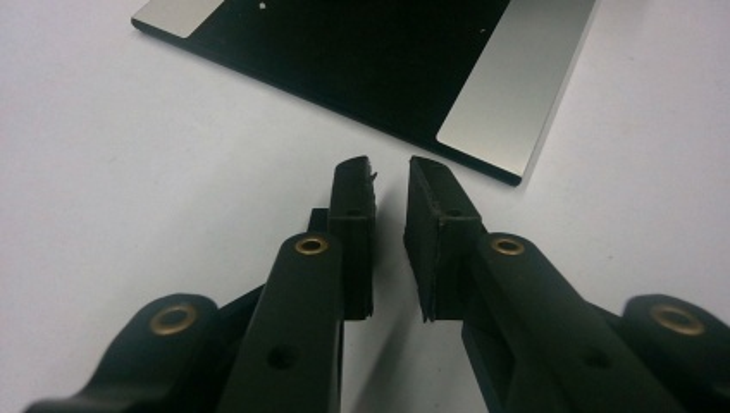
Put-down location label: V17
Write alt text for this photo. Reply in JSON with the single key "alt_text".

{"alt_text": "Black gripper jaws, slightly apart, over a white surface with a flat black and silver object beyond them"}

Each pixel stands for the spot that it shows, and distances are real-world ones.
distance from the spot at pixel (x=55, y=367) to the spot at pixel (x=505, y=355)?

Approx. 110 millimetres.

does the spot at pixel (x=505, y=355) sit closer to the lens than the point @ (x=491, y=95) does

Yes.

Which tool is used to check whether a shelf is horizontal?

A spirit level

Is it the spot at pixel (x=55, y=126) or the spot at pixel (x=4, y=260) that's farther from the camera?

The spot at pixel (x=55, y=126).

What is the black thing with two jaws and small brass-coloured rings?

A robot gripper

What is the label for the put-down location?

V17

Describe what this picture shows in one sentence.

A black two-fingered gripper with brass-coloured rings at its joints points across a white surface towards a flat black and silver object.

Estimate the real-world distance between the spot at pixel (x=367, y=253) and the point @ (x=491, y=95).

Approx. 86 millimetres.

